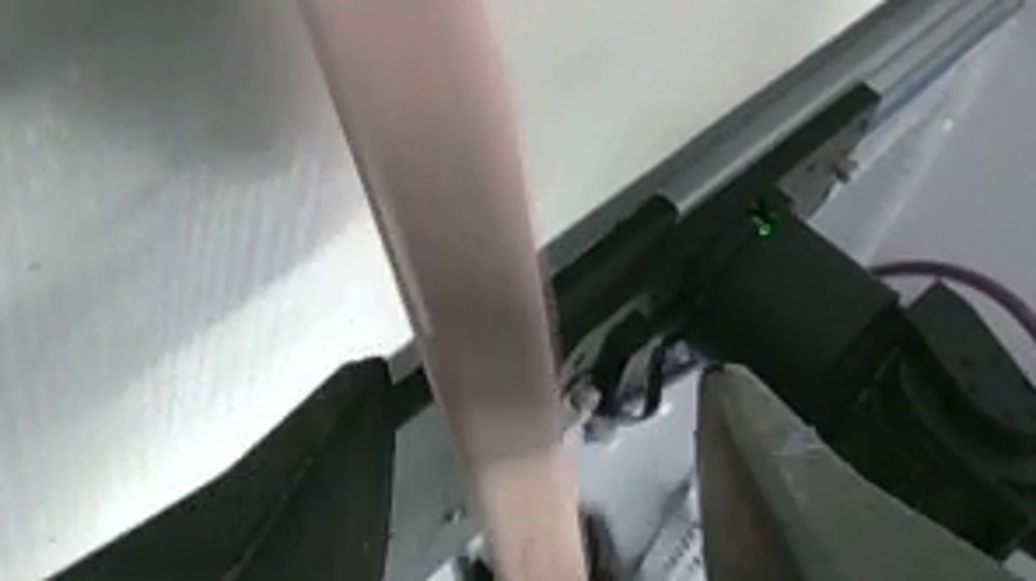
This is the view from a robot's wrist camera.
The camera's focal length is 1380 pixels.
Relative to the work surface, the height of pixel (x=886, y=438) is 10 cm.
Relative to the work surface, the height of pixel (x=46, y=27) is 0 cm.
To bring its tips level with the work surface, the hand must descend 7 cm.
